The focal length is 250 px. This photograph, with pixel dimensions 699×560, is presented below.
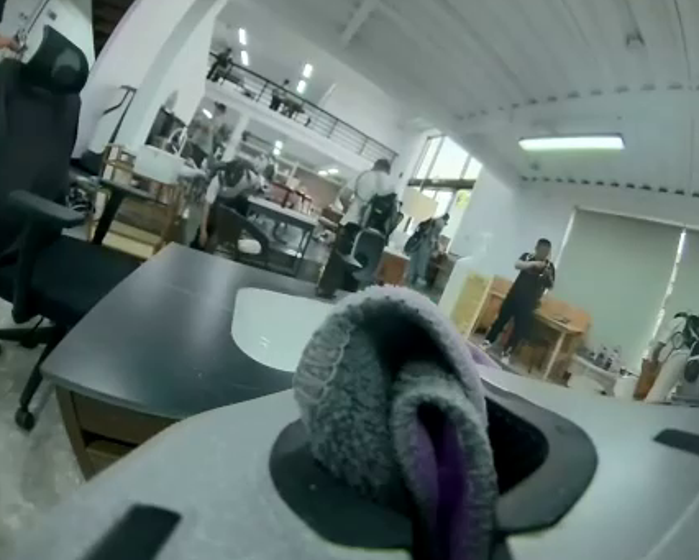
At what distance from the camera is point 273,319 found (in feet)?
1.592

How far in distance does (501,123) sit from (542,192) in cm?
206.4

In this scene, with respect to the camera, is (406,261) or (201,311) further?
(406,261)

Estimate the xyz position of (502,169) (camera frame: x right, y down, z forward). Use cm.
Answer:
(264.3, -192.8, 352.2)

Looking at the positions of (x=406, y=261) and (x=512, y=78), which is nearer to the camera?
(x=512, y=78)

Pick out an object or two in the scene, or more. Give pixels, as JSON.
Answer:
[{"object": "cloth", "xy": [386, 414]}]

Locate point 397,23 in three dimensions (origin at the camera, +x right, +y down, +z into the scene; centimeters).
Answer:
(29.5, -244.3, 162.8)

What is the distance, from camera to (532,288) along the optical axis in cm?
265.8

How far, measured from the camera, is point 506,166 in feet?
11.482

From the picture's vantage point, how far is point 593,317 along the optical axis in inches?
102.74

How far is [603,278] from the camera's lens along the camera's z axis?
8.265 ft

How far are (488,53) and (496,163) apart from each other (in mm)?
2296

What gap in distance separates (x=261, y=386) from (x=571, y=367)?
164.55 inches

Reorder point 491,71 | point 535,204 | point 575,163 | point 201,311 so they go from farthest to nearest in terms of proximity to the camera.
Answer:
point 535,204
point 575,163
point 491,71
point 201,311

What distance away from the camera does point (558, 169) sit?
9.118 feet

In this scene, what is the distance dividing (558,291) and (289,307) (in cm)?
435.9

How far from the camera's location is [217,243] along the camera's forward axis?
2.146m

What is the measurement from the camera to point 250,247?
2.107 meters
